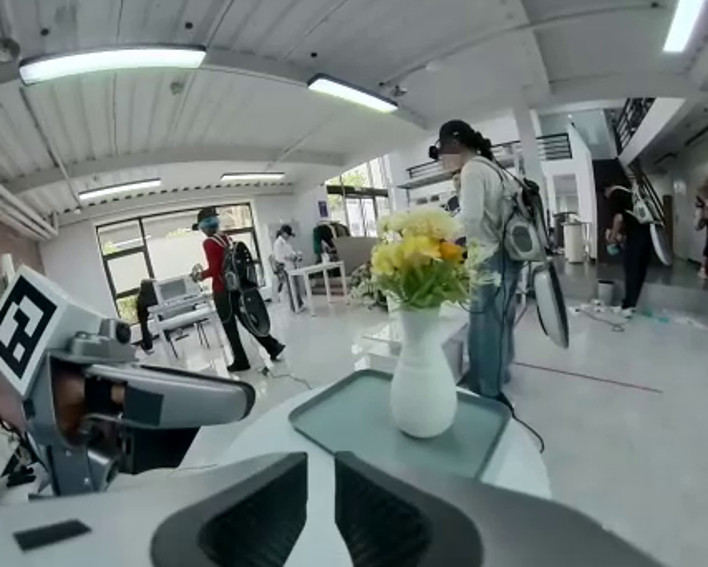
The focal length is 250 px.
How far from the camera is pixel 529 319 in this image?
2499 mm

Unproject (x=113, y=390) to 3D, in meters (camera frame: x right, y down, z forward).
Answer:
(-0.135, 0.055, 0.094)

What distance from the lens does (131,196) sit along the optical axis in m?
3.52

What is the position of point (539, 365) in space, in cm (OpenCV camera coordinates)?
(139.3, 54.6, 160.2)

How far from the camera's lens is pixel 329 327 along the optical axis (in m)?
3.24

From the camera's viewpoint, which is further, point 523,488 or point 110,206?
point 110,206

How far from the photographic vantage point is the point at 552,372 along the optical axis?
4.890 ft

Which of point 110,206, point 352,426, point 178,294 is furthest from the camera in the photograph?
point 110,206

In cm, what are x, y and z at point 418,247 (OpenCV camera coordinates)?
(7.9, -4.4, 31.0)

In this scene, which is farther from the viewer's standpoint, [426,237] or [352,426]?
[352,426]

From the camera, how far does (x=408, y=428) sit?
0.33 m

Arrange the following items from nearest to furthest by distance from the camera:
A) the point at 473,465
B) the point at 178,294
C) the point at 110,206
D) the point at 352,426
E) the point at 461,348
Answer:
the point at 473,465
the point at 352,426
the point at 461,348
the point at 178,294
the point at 110,206

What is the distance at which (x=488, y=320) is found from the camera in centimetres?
124.7

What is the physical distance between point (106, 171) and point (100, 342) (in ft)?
12.71

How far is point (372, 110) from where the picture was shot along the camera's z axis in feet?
10.79

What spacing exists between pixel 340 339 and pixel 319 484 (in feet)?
8.39

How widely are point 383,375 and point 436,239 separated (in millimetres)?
351

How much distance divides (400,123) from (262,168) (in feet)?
8.00

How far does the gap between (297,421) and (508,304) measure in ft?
4.11

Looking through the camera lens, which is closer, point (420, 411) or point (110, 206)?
point (420, 411)

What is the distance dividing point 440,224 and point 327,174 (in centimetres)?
541.3

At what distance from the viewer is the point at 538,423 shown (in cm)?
105.9

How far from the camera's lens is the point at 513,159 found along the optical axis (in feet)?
9.37
